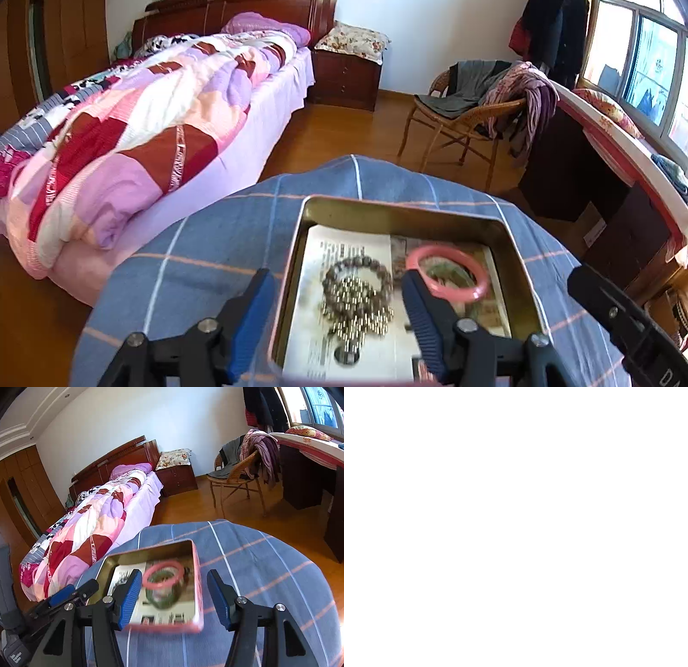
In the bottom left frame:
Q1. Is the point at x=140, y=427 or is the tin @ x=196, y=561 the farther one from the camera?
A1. The point at x=140, y=427.

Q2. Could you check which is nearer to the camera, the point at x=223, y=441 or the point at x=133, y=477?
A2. The point at x=133, y=477.

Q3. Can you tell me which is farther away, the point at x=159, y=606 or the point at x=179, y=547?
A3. The point at x=179, y=547.

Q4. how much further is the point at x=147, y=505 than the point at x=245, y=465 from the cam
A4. 56.4 centimeters.

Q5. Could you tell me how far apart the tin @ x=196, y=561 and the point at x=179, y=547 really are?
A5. 5.5 centimeters.

